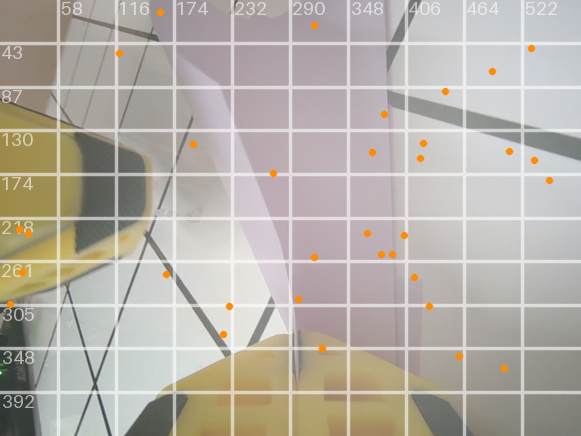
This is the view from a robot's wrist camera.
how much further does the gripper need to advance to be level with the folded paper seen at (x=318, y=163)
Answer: 3.6 cm.
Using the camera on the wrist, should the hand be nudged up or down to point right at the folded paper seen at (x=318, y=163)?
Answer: Up.
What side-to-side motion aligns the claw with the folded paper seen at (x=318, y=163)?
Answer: Right: 0.6 cm.
